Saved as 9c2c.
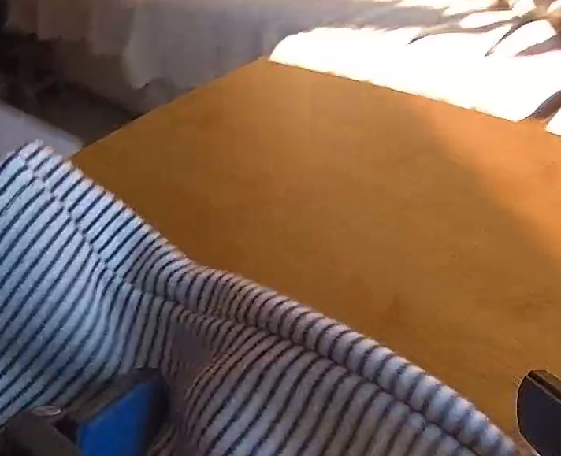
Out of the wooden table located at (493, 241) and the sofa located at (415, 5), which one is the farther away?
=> Between the wooden table located at (493, 241) and the sofa located at (415, 5), the more distant from the lens is the sofa.
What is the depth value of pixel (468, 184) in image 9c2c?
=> From the lens, pixel (468, 184) in image 9c2c is about 0.354 m away.
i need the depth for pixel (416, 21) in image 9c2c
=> Pixel (416, 21) in image 9c2c sits 0.860 m from the camera.
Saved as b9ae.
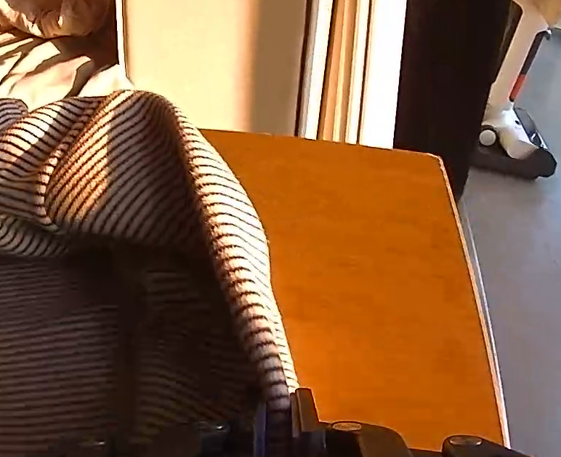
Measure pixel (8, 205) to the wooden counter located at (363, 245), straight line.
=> Measured point to point, pixel (8, 205) and the wooden counter located at (363, 245) are 0.175 m apart.
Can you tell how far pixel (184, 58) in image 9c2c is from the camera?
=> Pixel (184, 58) in image 9c2c lies at roughly 1.257 m from the camera.
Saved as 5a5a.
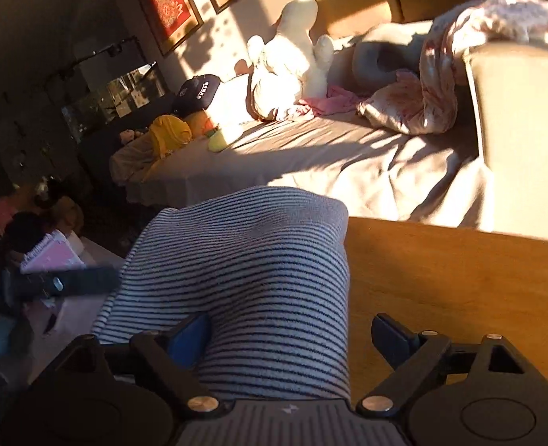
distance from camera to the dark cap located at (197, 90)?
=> The camera is separated from the dark cap located at (197, 90) by 1.732 m.
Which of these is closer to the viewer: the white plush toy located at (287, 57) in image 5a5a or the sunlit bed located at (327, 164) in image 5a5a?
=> In the depth comparison of the white plush toy located at (287, 57) in image 5a5a and the sunlit bed located at (327, 164) in image 5a5a, the closer one is the sunlit bed.
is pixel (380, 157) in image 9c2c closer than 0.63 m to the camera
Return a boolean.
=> true
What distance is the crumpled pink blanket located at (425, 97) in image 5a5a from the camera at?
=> The distance between the lens and the crumpled pink blanket located at (425, 97) in image 5a5a is 0.492 m.
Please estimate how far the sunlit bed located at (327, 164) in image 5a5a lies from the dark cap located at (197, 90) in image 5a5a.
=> The direct distance between the sunlit bed located at (327, 164) in image 5a5a and the dark cap located at (197, 90) in image 5a5a works out to 1.415 m.
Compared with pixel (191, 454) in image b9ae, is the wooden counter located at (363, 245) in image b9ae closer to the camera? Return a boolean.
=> false
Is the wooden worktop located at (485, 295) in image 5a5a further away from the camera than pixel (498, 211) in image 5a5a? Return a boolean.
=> false
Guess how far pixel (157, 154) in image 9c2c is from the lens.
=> Pixel (157, 154) in image 9c2c lies at roughly 0.437 m from the camera.
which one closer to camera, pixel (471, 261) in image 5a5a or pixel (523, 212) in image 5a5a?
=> Looking at pixel (471, 261) in image 5a5a and pixel (523, 212) in image 5a5a, what sits nearer the lens is pixel (471, 261) in image 5a5a.
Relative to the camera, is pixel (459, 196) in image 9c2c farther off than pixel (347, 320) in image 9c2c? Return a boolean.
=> true
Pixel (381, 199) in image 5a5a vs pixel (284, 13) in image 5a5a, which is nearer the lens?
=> Comparing how far pixel (381, 199) in image 5a5a and pixel (284, 13) in image 5a5a are from the camera, the nearer is pixel (381, 199) in image 5a5a.
